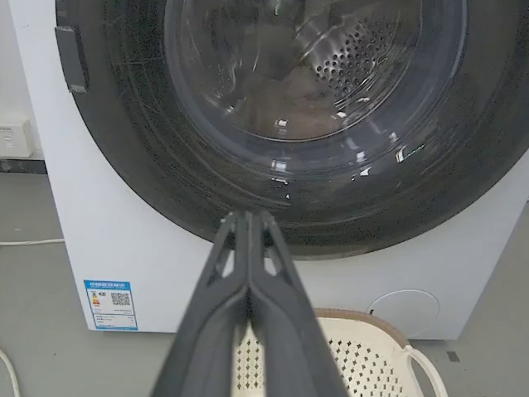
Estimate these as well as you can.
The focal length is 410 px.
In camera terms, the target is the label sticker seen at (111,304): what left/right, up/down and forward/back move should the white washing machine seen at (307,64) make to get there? 28.1 cm to the left, 31.9 cm down and 15.4 cm forward.
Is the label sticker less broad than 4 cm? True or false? False.
